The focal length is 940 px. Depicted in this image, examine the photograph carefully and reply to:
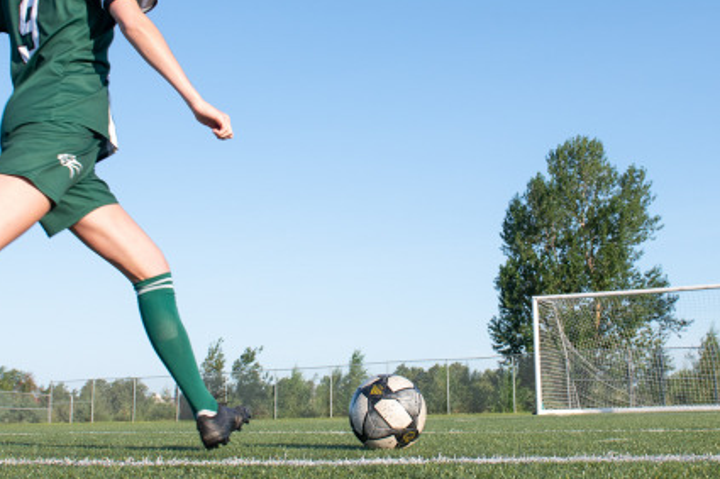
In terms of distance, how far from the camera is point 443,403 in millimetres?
34177

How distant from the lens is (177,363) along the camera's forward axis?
15.7 feet

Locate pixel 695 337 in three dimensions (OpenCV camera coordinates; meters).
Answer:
(8.55, 2.49, 23.71)

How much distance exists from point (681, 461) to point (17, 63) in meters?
3.33

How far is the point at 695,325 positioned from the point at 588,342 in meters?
2.67

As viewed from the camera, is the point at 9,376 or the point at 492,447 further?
the point at 9,376

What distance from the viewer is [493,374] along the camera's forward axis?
34.3 m

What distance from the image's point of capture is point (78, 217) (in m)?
4.26

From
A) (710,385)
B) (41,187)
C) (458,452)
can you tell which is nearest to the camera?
(41,187)

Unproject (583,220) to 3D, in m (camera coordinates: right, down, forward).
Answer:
(11.80, -1.00, 48.95)

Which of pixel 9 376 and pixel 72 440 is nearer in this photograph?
pixel 72 440

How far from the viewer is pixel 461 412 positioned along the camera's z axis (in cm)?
3417

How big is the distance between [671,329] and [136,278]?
2170 cm

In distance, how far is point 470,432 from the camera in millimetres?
8328

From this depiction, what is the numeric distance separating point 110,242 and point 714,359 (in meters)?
21.6

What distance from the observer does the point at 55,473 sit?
3867mm

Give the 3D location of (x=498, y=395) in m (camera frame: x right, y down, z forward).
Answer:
(5.07, 5.64, 34.23)

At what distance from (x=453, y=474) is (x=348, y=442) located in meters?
3.26

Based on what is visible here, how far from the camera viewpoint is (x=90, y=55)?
13.4ft

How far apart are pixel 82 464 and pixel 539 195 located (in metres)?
46.6

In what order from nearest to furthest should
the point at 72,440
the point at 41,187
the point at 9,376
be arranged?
the point at 41,187, the point at 72,440, the point at 9,376

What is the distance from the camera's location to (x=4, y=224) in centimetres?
362
